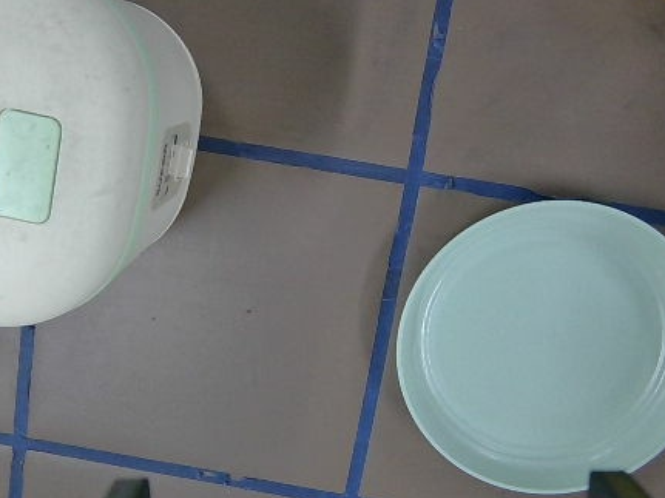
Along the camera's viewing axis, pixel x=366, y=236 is 48.0cm out.
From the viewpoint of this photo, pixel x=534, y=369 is 48.9cm away.
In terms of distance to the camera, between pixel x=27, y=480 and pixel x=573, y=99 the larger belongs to pixel x=27, y=480.
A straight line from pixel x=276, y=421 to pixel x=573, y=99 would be 29.7cm long.
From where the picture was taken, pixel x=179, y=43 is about 41.3cm away.
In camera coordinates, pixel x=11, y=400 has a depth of 51.8cm.
